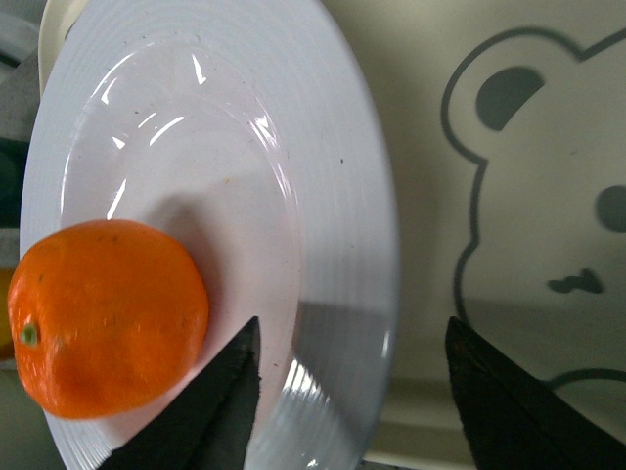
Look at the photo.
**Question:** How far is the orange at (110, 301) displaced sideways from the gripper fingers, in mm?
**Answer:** Looks like 71 mm left.

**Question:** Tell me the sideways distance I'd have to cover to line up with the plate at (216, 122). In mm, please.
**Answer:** 46 mm left.

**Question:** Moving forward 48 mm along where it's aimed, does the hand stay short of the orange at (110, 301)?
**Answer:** no

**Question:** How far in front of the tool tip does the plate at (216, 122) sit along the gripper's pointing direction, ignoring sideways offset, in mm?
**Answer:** 77 mm.

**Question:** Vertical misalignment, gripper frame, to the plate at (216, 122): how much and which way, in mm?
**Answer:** Nudge it 34 mm up.

